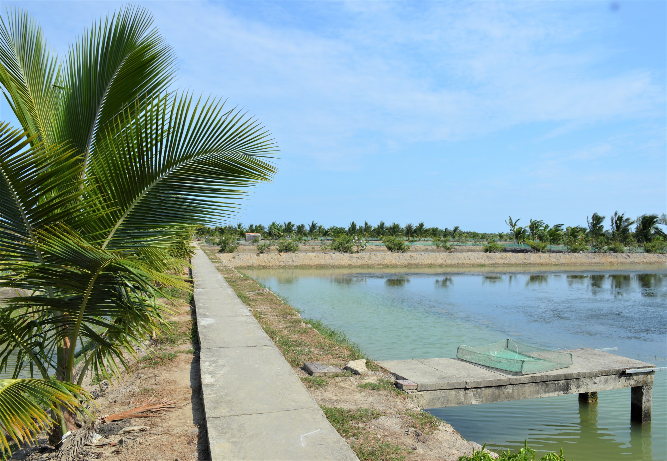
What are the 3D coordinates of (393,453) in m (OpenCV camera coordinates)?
(0.48, 1.79, 3.58)

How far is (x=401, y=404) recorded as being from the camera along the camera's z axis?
15.6ft

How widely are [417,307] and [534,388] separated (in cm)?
969

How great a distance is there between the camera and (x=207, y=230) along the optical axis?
15031 mm

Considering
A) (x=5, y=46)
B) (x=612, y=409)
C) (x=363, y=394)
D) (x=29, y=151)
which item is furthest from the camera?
(x=612, y=409)

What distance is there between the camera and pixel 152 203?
10.8 feet

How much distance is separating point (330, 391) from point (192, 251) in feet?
16.8

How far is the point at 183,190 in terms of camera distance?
338cm

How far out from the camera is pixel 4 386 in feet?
8.36

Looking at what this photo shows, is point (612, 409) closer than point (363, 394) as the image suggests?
No

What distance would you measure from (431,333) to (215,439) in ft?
28.3

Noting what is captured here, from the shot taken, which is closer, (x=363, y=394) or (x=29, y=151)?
(x=29, y=151)

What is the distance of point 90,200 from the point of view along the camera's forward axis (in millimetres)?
2947

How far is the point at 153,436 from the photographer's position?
3.81 metres

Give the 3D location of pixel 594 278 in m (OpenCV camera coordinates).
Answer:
(17.17, 3.18, 29.36)

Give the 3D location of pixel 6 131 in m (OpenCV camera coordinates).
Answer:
(-2.00, -0.61, 2.73)

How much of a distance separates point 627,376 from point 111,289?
291 inches

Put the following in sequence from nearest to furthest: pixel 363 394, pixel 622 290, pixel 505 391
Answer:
pixel 363 394
pixel 505 391
pixel 622 290

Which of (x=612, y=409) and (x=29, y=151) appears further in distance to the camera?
(x=612, y=409)

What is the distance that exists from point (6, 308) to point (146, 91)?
1.94 m

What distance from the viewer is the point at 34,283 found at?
113 inches

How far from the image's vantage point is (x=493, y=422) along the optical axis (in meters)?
6.37

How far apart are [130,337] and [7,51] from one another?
248 centimetres
